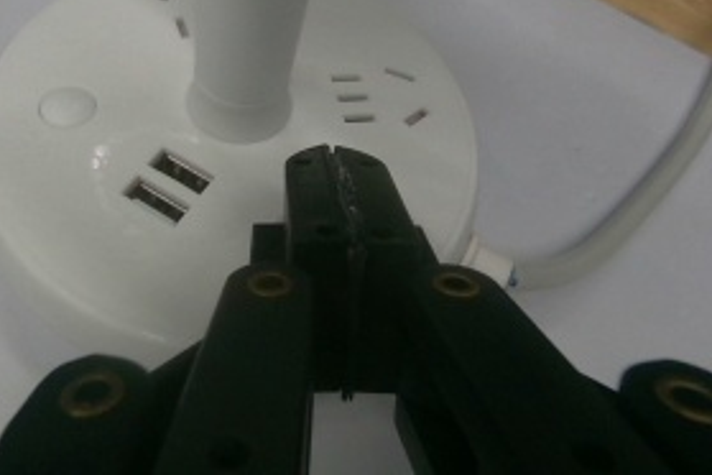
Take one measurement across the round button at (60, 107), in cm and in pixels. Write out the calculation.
Physical size ≈ 1.2 cm
Opposite edges: (39, 107), (95, 107)
Size in pixels = 95 − 39 = 56 px
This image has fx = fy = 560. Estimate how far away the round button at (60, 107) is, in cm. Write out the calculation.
Distance = focal length × physical size / size in pixels = 560 × 1.2 / 56 = 12.0 cm
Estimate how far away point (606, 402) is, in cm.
5.4
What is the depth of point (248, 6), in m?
0.094
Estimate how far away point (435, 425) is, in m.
0.068
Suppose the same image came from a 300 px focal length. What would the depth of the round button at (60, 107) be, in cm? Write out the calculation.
Distance = focal length × physical size / size in pixels = 300 × 1.2 / 56 = 6.4 cm
